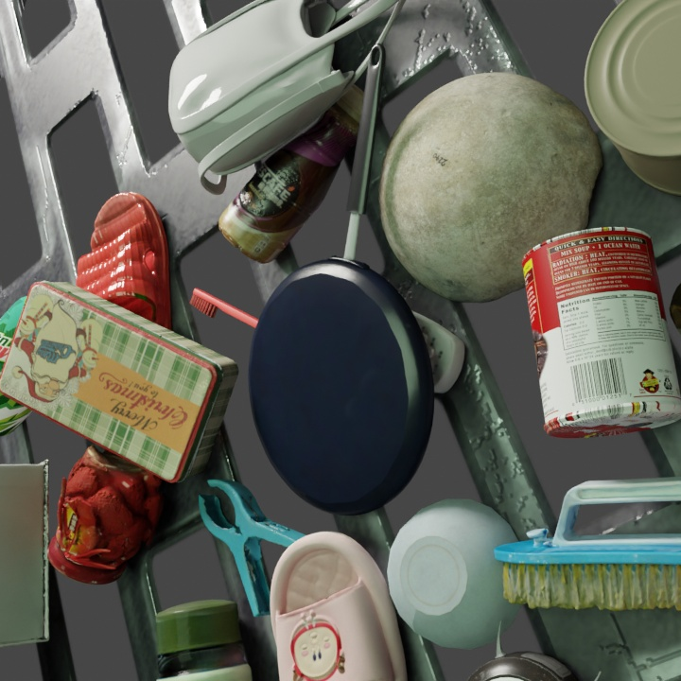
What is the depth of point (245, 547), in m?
0.711
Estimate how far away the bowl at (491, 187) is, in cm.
63.8
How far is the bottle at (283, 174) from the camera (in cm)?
73.4
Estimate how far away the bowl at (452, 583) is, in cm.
61.3
